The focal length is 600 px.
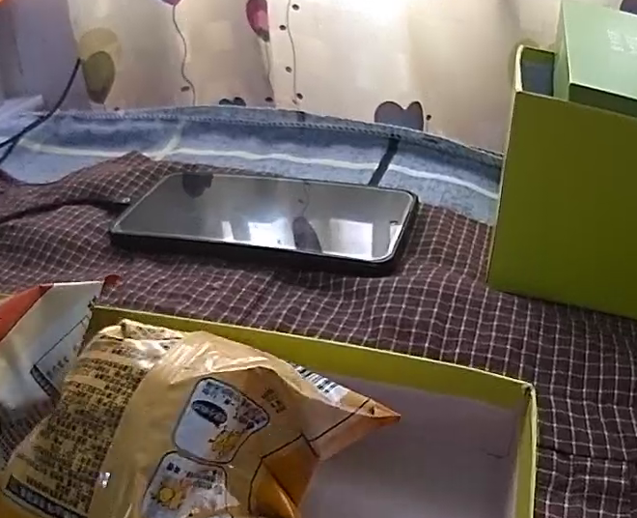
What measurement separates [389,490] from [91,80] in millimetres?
490

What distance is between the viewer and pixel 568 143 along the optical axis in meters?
0.23

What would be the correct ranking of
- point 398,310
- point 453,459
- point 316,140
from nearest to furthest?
1. point 453,459
2. point 398,310
3. point 316,140

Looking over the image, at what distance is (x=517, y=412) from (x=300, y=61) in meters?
0.38

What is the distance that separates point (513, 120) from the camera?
23.1cm

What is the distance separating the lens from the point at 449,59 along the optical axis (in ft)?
1.53

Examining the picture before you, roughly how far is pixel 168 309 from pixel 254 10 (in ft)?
1.29

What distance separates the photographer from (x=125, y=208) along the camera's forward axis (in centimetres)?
33.8

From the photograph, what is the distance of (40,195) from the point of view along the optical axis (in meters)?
0.36

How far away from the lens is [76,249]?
0.32 meters

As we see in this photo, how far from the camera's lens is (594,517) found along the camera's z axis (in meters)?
0.16

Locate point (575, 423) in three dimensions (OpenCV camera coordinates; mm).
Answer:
(94, 57, 196)

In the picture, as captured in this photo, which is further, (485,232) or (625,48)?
(485,232)

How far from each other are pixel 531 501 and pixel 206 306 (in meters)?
0.17

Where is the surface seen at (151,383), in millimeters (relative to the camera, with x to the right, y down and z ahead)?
(-42, 29, 141)

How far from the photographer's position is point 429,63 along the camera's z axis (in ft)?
1.50

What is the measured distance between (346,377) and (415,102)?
0.33 meters

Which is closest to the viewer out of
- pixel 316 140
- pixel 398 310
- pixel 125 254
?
pixel 398 310

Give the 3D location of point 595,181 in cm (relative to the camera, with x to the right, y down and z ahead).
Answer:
(11.2, -3.7, 22.8)

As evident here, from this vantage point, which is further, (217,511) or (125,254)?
(125,254)

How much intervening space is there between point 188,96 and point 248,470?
18.50 inches

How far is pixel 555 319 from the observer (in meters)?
0.24

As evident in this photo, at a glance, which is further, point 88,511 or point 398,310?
point 398,310
